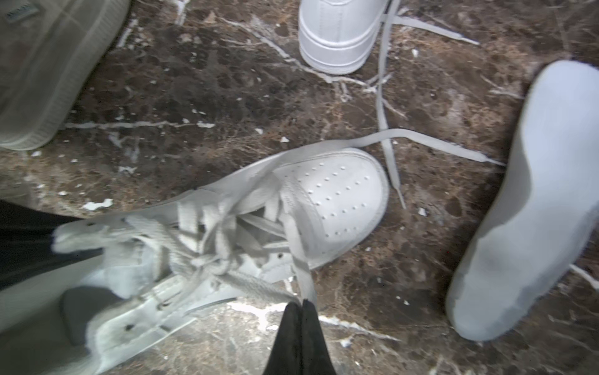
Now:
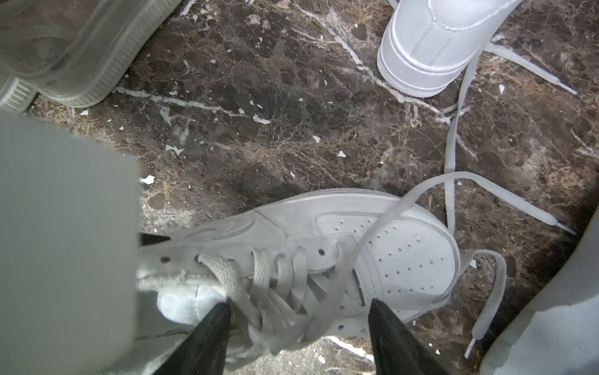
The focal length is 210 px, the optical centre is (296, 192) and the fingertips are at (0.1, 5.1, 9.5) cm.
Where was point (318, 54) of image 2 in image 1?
[248, 56]
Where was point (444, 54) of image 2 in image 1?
[343, 28]
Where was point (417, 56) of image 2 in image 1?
[325, 36]
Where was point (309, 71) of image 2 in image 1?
[243, 73]
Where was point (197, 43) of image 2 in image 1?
[136, 69]
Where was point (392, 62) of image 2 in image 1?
[308, 47]
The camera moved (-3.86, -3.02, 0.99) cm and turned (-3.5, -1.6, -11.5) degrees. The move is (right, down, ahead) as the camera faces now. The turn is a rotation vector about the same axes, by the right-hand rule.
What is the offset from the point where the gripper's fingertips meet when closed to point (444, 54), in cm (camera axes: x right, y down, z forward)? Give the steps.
In image 1: (343, 28)
Lens distortion: small
With the camera's turn undone = (343, 28) rotated by (3.5, 1.6, 11.5) degrees = (387, 19)
Parallax in x = 387 - 444 = -57 px
Pixels from centre = 387 - 296 = 91 px
Depth = (focal length * move right - pixels from centre * move ahead) / parallax = (210 * (-3.86) - 91 * 0.99) / (-57) = (-810.6 - 90.09) / (-57) = -900.69 / (-57) = 15.8 cm
Right of the camera ~ 11.2 cm
Down from the camera ~ -9.7 cm
From the fingertips = (right, down, depth) - fingertips = (11.2, -9.7, 15.8) - (0.1, 5.1, 9.5) = (11.1, -14.8, 6.3) cm
Between the fingers? no
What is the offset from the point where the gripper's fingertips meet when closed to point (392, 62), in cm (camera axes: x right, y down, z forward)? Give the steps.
In image 1: (308, 47)
Lens distortion: small
With the camera's turn undone = (308, 47) rotated by (3.5, 1.6, 11.5) degrees = (346, 33)
Parallax in x = 346 - 392 = -46 px
Pixels from centre = 346 - 296 = 50 px
Depth = (focal length * move right - pixels from centre * move ahead) / parallax = (210 * (-3.86) - 50 * 0.99) / (-46) = (-810.6 - 49.5) / (-46) = -860.1 / (-46) = 18.7 cm
Right of the camera ~ 8.5 cm
Down from the camera ~ -10.8 cm
From the fingertips = (right, down, depth) - fingertips = (8.5, -10.8, 18.7) - (0.1, 5.1, 9.5) = (8.4, -15.9, 9.2) cm
Between the fingers? no
